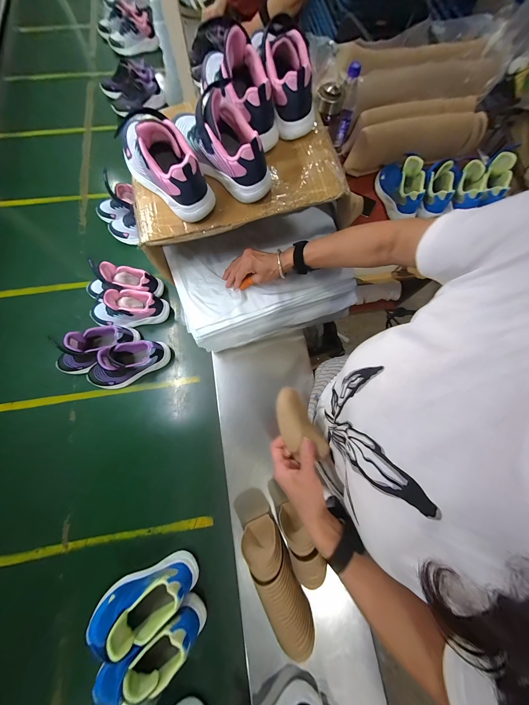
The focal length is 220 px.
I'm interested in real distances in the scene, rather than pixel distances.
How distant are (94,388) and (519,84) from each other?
2117 mm

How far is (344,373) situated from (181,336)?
0.51m

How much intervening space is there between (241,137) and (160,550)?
847mm

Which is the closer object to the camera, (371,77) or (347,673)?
(347,673)

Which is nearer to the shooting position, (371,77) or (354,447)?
(354,447)

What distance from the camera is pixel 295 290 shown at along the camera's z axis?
0.50m

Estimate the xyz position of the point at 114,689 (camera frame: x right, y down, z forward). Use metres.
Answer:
(-0.271, 0.609, 0.402)

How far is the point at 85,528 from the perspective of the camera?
51.3 centimetres

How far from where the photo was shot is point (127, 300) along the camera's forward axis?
0.60 meters

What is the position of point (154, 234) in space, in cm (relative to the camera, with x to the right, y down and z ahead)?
(-19.2, -20.7, 38.9)

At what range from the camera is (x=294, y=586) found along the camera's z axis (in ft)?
1.30

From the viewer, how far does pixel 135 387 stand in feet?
1.98

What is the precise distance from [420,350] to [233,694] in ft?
2.42

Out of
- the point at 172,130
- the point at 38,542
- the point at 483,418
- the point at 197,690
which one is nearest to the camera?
the point at 483,418

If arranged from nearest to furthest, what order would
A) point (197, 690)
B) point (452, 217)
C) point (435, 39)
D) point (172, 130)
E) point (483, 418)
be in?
point (483, 418) → point (452, 217) → point (172, 130) → point (197, 690) → point (435, 39)

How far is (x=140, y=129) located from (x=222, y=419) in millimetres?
558

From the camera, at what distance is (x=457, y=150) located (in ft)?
2.50

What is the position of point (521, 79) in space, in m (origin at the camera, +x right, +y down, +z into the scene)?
(1.146, -1.216, 0.988)

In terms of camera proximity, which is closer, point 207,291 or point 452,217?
point 452,217

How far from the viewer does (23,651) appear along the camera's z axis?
1.624ft

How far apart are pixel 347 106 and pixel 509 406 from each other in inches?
36.00

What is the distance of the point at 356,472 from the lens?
23.3 centimetres

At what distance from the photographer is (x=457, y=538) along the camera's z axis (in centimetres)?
15.0
